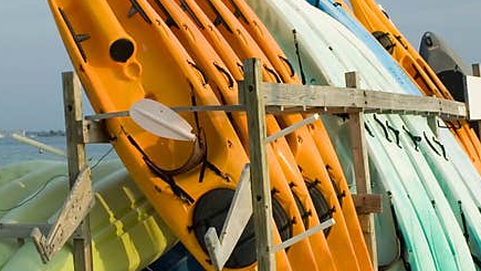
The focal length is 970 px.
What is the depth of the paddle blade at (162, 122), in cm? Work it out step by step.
Edges: (129, 107), (196, 138)
Actual size: about 38.5 cm
Size in the image = sqrt((196 - 129)^2 + (138 - 107)^2) = 74 px
Depth = focal length * actual size / size in the image = 970 * 38.5 / 74 = 504.7 cm
